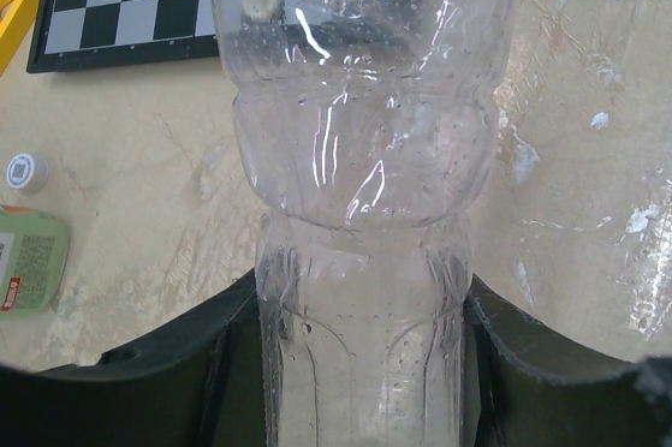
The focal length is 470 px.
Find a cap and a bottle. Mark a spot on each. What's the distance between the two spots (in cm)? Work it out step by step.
Cap: at (28, 170), depth: about 36.5 cm
Bottle: at (33, 238), depth: about 32.5 cm
Difference in the image plane: about 6.0 cm
Depth difference = 36.5 - 32.5 = 4.0 cm
Total distance = sqrt(difference in the image plane^2 + depth difference^2) = sqrt(6.0^2 + 4.0^2) = 7.2 cm
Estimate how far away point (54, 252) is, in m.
0.340
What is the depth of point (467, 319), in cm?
9.1
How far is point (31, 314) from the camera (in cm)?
33.7
